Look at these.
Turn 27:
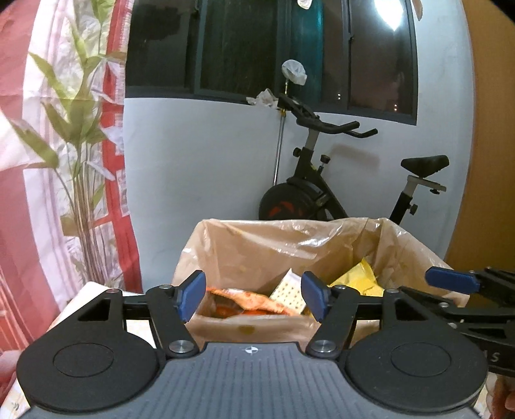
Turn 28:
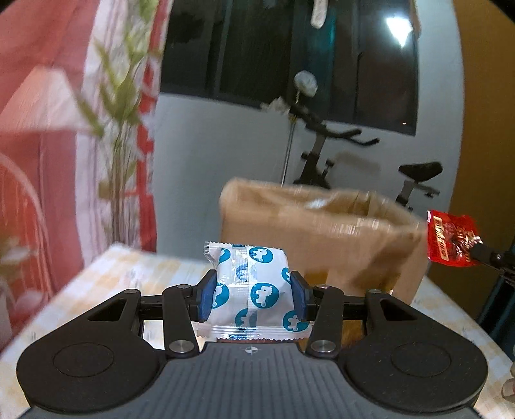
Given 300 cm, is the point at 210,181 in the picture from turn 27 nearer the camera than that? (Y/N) Y
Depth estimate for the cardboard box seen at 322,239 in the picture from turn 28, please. 25.2 cm
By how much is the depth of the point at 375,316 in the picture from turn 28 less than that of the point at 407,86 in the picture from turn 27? 92.6 cm
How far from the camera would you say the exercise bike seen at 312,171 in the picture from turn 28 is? 136.2 cm
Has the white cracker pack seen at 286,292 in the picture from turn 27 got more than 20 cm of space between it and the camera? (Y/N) Y
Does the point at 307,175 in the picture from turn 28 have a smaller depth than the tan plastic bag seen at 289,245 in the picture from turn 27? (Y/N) N
